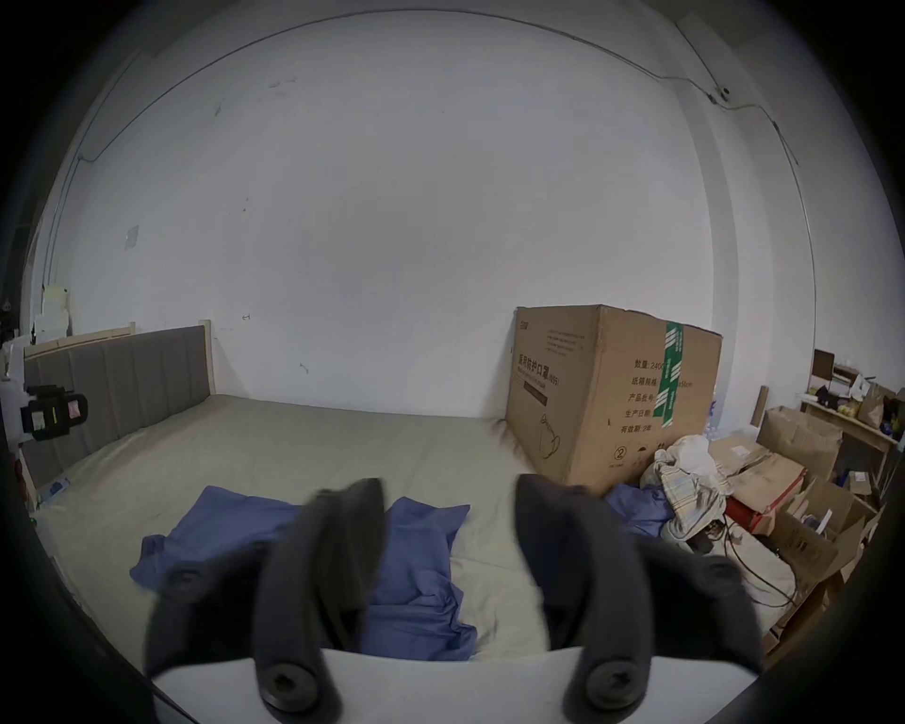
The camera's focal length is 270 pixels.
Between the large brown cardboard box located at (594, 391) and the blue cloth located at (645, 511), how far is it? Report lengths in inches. roughly 12.2 in
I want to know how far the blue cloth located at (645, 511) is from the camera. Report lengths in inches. 17.2 in or so.
